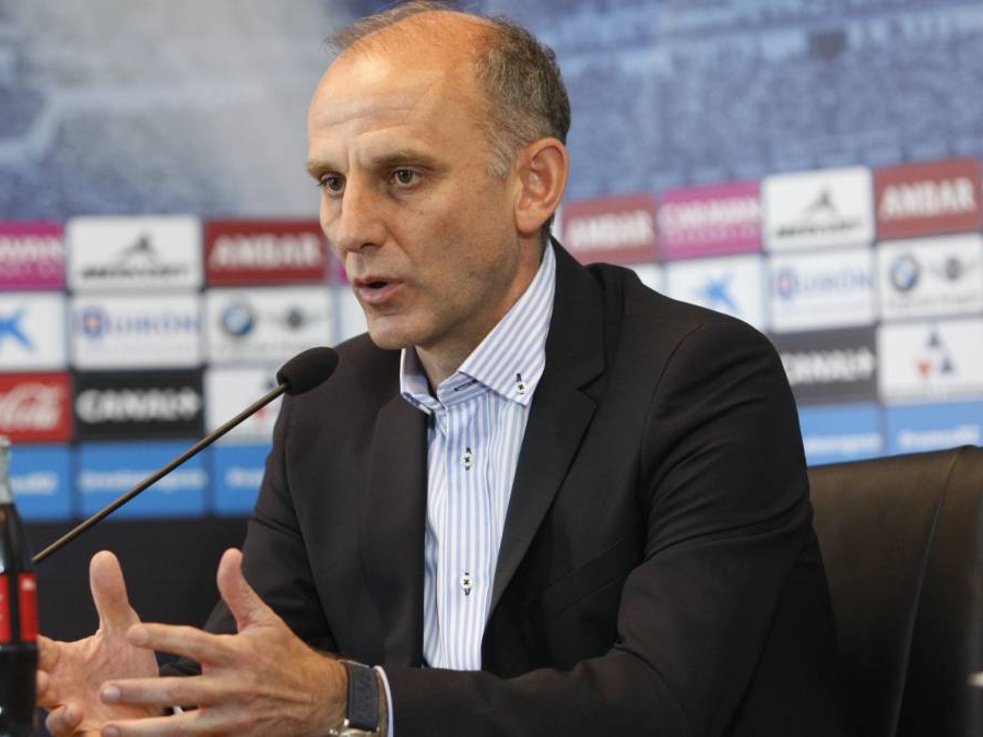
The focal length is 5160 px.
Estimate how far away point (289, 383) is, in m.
4.043
